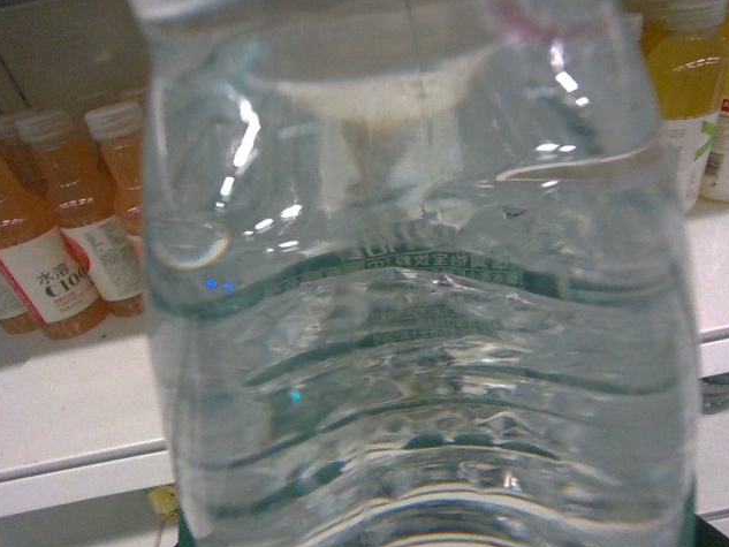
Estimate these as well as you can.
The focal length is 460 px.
How far would I have to move to get from the spot at pixel (x=138, y=361) to the yellow-tinted bottle at (x=686, y=91) in a straight line? Tell me briefly. -> 52.4 cm
please estimate depth for the white shelf board at (x=65, y=425)
Tell me briefly. -> 35.8 cm from the camera.
Say the depth of the yellow-tinted bottle at (x=686, y=91). Tell me briefly. -> Roughly 37.8 cm from the viewpoint.
What distance is the spot at pixel (x=54, y=205) from the camera at? Tell me briefly. -> The spot at pixel (x=54, y=205) sits about 41.3 cm away.
How far does the camera sit from the spot at pixel (x=25, y=133)? Tell me briefly. -> 38.4 cm from the camera.
At what distance from the camera does the spot at pixel (x=86, y=276) appear? Tell me briefly. -> Depth: 45.5 cm.
For the spot at pixel (x=28, y=427) and the spot at pixel (x=71, y=241), whose distance to the camera is larger? Tell me briefly. -> The spot at pixel (x=71, y=241) is the more distant one.
Which is closer: the spot at pixel (x=1, y=101), the spot at pixel (x=138, y=361)? Tell me briefly. -> The spot at pixel (x=138, y=361) is closer.
